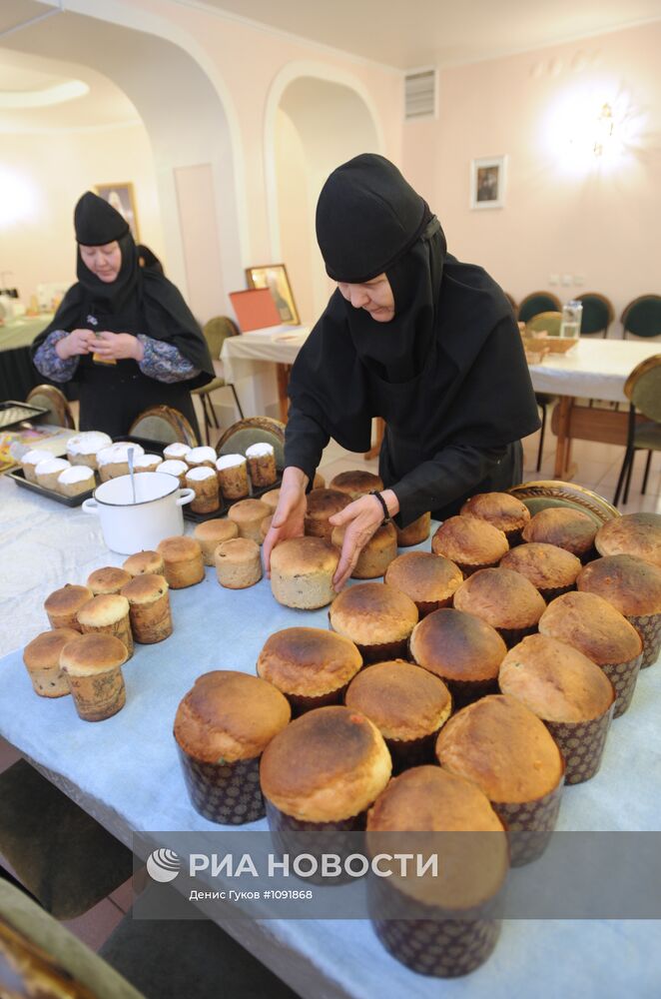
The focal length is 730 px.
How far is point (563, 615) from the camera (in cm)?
110.3
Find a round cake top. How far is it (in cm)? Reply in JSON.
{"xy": [326, 765], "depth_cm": 87.3}
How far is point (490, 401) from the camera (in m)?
1.513
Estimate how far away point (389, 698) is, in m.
0.974
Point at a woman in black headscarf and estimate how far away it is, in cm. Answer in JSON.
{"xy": [402, 364], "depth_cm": 149.7}
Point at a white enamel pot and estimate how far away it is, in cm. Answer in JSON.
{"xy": [141, 512], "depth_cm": 155.0}
